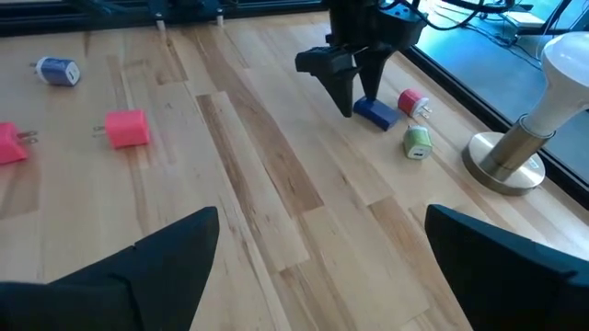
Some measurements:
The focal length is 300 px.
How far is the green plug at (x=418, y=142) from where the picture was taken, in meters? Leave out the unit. 0.386
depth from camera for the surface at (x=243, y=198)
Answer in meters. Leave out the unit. 0.329
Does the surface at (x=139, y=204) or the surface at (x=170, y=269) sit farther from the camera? surface at (x=139, y=204)
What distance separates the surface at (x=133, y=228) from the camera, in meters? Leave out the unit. 0.290
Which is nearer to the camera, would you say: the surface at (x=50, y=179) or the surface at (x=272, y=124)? surface at (x=50, y=179)
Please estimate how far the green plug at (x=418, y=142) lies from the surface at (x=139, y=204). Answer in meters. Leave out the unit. 0.336
